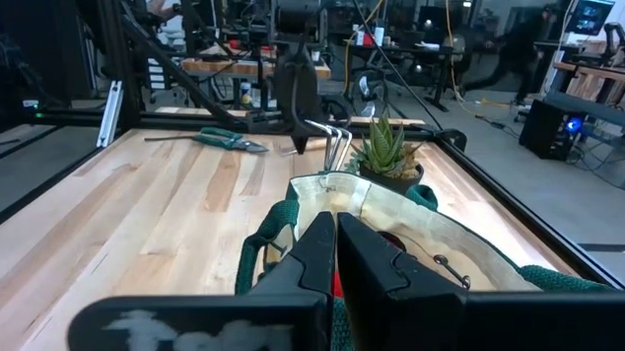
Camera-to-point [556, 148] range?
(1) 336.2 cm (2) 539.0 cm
(1) 336.2 cm
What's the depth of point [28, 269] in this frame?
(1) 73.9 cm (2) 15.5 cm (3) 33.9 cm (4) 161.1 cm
(3) 33.9 cm
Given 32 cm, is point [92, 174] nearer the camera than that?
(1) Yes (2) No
(2) No
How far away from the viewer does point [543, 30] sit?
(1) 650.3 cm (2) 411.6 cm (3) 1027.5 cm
(2) 411.6 cm
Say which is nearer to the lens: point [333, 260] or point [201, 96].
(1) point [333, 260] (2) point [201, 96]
(1) point [333, 260]
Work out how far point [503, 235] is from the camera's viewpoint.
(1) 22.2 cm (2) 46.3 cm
(2) 46.3 cm
